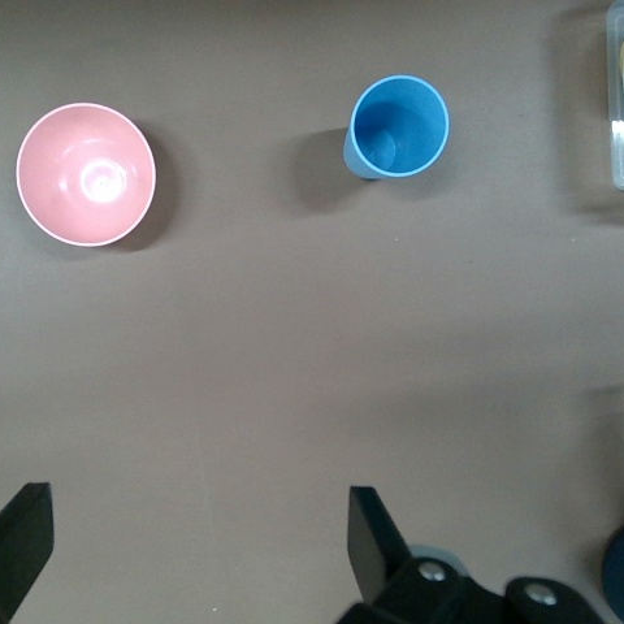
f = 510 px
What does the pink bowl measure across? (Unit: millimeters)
~134 mm.

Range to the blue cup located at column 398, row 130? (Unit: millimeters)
~499 mm.

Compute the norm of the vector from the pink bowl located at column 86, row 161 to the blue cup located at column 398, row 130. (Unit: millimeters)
~319 mm.

